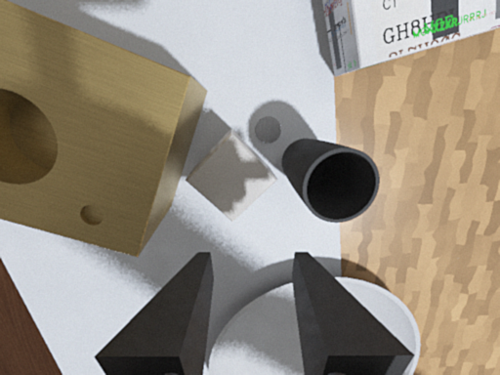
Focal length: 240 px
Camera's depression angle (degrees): 72°
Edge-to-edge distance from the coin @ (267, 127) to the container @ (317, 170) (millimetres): 10 millimeters
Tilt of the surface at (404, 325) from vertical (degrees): 56°
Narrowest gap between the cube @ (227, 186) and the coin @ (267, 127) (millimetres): 9 millimeters
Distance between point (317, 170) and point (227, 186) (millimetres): 80 millimeters
